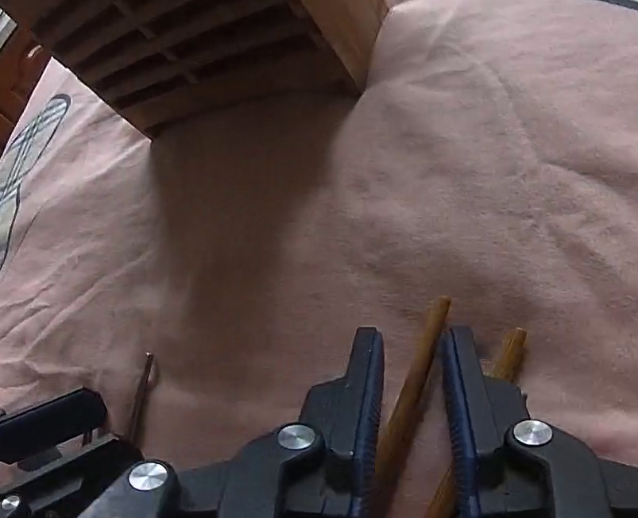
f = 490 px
- Give the depth of the wooden chopstick at column 413, row 388 relative to the camera. Report lengths in meters.
- The distance from the camera to the wooden chopstick at column 413, row 388 is 0.122 m.
- Give the depth of the point at column 441, row 280 relative to the camera. Report lengths in meters.
- The distance from the camera to the point at column 441, row 280 is 0.133 m.
- Give the depth of the point at column 275, row 334 relative to the camera. Report lengths in meters.
- The distance from the camera to the point at column 275, row 334 is 0.156 m.
- Give the depth of the point at column 451, row 108 relative to the camera. Report lengths in meters.
- The distance from the camera to the point at column 451, row 108 is 0.158 m.
- Give the depth of the point at column 255, row 28 relative to the camera. Report lengths in meters.
- The distance from the camera to the point at column 255, row 28 is 0.170 m.
- Give the depth of the point at column 86, row 270 relative to the camera. Report lengths in meters.
- The distance from the camera to the point at column 86, row 270 is 0.238 m.
